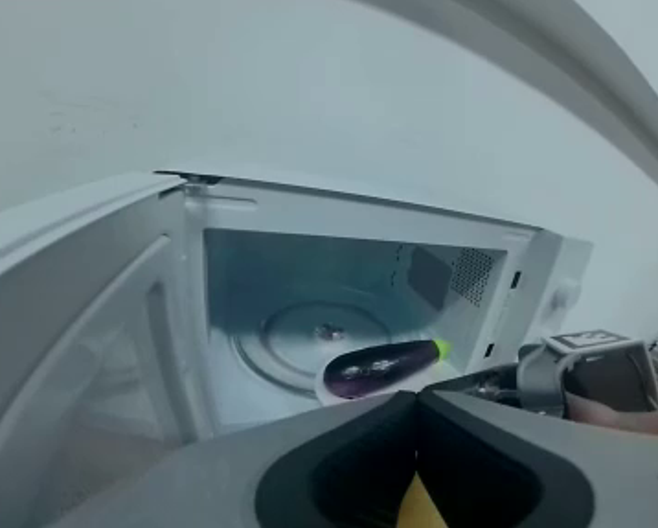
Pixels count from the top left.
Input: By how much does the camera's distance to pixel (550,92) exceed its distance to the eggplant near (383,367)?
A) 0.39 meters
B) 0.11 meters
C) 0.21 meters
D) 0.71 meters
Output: C
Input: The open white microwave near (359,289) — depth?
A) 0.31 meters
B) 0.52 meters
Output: B
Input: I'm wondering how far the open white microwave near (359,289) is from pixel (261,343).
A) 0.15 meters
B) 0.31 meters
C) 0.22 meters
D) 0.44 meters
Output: C
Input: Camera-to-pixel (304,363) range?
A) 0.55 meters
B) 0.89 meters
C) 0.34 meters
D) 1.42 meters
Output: C
